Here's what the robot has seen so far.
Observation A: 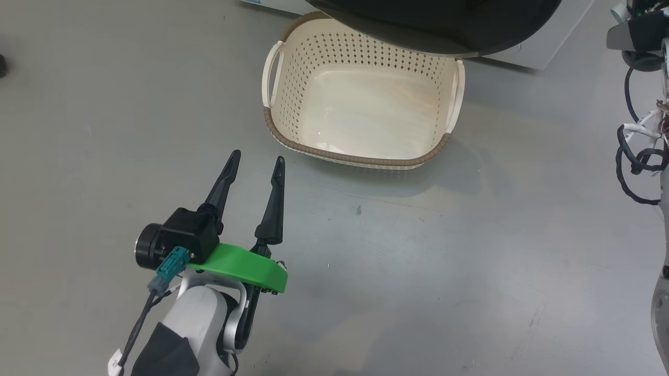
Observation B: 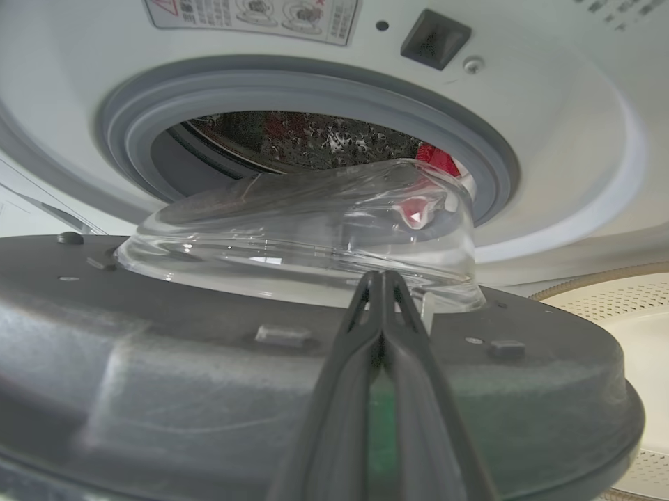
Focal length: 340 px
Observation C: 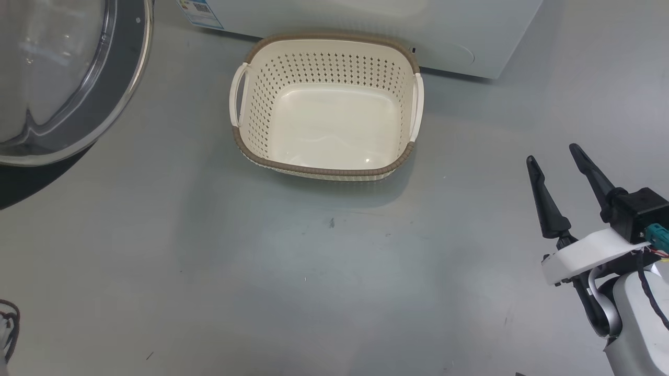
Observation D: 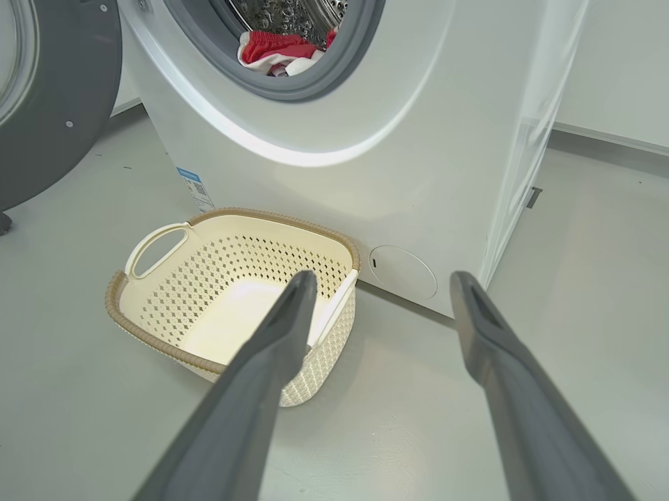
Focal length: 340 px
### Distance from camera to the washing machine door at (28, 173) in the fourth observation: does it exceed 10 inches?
Yep

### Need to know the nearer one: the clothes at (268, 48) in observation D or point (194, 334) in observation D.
clothes at (268, 48) in observation D

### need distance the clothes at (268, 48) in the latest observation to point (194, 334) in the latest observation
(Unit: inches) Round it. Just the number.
17

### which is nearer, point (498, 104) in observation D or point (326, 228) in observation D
point (498, 104) in observation D

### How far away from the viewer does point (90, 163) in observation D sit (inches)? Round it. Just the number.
43

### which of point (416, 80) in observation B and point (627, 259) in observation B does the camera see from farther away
point (627, 259) in observation B

